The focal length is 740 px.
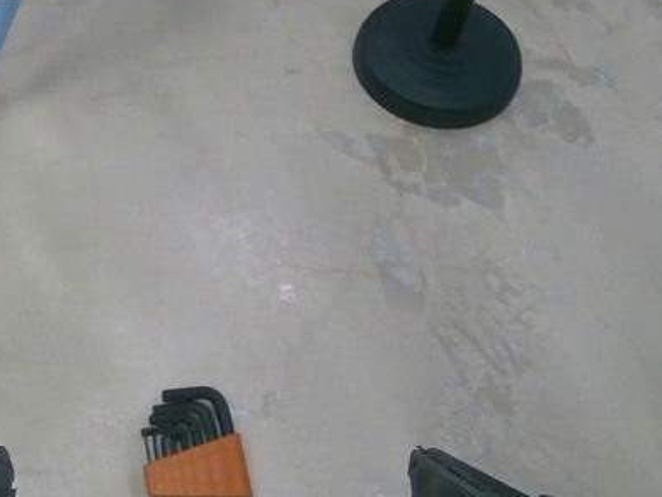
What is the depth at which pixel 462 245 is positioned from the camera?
0.44 metres

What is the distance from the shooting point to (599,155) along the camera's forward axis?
0.49 m

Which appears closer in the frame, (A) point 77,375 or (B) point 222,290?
(A) point 77,375

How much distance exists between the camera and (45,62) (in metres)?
0.47

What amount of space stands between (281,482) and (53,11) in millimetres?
350

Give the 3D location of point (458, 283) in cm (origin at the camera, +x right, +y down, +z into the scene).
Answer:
(7.0, 2.0, 43.0)

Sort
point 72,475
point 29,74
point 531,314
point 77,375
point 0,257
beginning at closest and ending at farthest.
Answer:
point 72,475, point 77,375, point 0,257, point 531,314, point 29,74

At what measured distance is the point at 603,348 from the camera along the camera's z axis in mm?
423

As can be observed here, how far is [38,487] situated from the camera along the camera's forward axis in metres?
0.33

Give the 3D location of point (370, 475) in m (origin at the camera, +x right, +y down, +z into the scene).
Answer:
(0.018, 0.112, 0.364)

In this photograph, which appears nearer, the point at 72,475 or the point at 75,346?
the point at 72,475

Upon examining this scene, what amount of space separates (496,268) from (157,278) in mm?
193

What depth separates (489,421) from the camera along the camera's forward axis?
0.39 m

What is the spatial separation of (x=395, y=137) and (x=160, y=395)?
0.726ft

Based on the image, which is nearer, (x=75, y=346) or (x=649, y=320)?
(x=75, y=346)

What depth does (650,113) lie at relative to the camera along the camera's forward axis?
52.2 cm

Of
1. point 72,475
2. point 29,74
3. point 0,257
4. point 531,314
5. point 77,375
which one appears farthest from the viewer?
point 29,74

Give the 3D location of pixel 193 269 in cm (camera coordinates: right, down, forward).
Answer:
(-7.8, 1.2, 40.7)

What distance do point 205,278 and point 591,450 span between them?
0.22 meters

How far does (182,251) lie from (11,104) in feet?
0.50

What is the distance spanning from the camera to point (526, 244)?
0.45m

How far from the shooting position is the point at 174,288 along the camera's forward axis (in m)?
0.40

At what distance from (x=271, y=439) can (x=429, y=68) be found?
0.26 m
